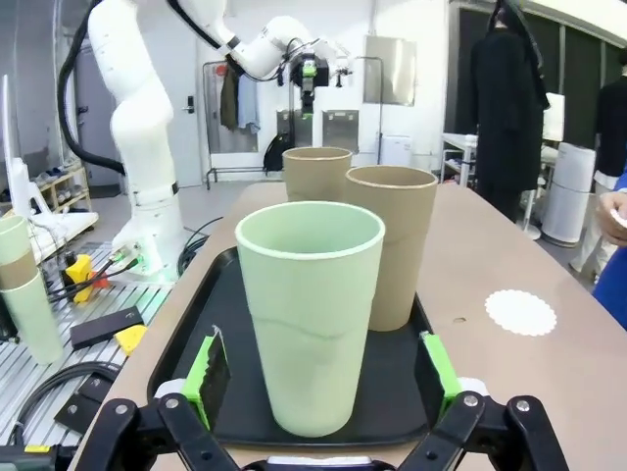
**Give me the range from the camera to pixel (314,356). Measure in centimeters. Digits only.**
20.2

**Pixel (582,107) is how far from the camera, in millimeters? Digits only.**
3593

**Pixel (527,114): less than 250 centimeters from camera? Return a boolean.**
True

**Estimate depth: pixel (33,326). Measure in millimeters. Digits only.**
432

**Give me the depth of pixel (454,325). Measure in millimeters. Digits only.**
367

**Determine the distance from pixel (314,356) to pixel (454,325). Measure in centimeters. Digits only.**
22.6

